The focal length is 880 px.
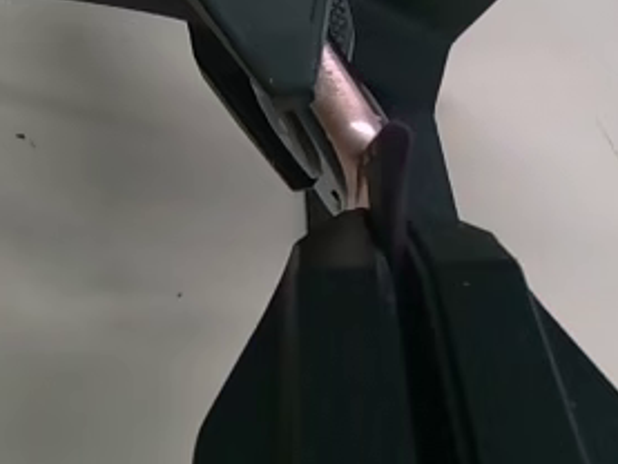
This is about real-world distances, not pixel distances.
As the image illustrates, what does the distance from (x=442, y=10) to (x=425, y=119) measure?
3.6 centimetres

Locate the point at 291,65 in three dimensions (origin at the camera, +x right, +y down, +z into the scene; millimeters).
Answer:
(-2, -19, 98)

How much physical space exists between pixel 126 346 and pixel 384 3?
14.9 centimetres

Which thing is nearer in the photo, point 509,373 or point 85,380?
point 509,373

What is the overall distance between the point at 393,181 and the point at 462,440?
0.109ft

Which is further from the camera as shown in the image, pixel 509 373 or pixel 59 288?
pixel 59 288

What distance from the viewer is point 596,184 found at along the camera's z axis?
1.121 ft

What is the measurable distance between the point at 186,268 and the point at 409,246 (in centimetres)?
12.2

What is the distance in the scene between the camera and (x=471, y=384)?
0.219ft

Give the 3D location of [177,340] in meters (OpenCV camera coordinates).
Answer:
(-0.028, 0.023, 0.188)

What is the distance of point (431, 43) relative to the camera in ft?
0.95

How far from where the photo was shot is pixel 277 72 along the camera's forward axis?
3.83 inches

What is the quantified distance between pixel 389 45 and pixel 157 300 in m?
0.13

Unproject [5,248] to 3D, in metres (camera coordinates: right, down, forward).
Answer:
(-0.061, 0.003, 0.175)

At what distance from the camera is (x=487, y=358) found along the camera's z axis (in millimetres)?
69

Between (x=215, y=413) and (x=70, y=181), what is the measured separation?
13.1cm

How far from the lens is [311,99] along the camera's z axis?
9.9cm

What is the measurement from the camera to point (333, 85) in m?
0.10

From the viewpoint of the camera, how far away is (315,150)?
0.340ft

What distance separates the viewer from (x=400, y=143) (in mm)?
95
